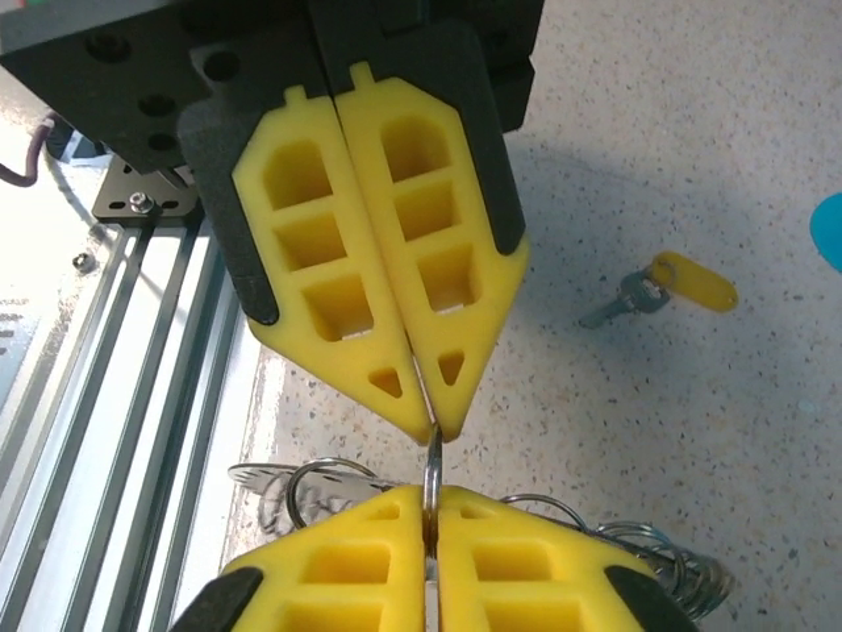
Prompt: how far forward must the claw go to be level with the key at (674, 285)
Options: 9.2 centimetres | 19.8 centimetres | 4.3 centimetres | 42.6 centimetres
Response: 19.8 centimetres

Prompt: Please report the left/right offset of the key at (674, 285) from the gripper.
Options: 13.8 centimetres to the right | 13.8 centimetres to the left
Response: 13.8 centimetres to the right

